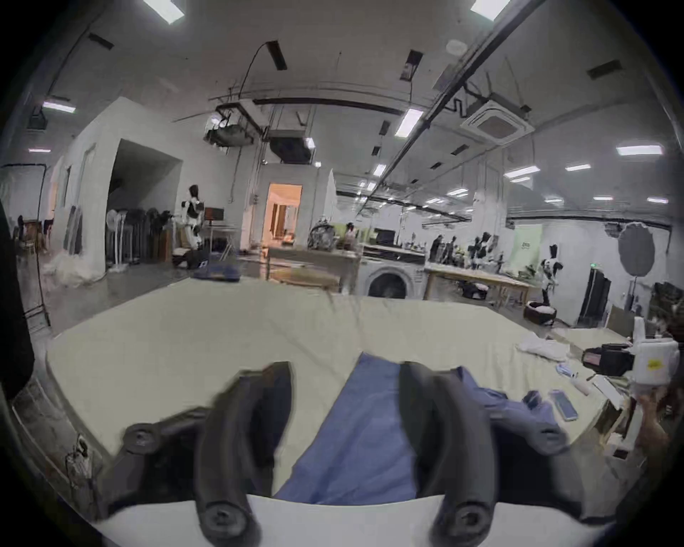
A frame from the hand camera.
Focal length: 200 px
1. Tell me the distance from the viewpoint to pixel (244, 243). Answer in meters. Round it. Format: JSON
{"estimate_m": 5.91}
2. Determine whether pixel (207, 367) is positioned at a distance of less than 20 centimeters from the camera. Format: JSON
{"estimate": false}
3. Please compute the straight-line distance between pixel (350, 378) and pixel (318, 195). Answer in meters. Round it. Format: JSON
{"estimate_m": 6.56}
